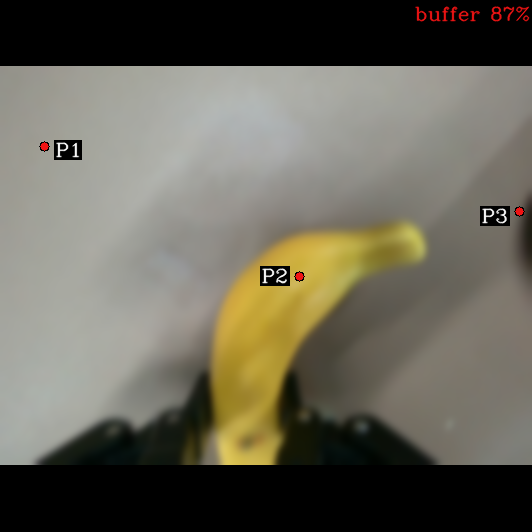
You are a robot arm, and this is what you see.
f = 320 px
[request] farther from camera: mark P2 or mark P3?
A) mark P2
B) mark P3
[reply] B
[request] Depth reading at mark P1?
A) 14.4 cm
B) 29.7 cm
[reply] A
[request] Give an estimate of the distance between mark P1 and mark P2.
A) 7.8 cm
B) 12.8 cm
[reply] B
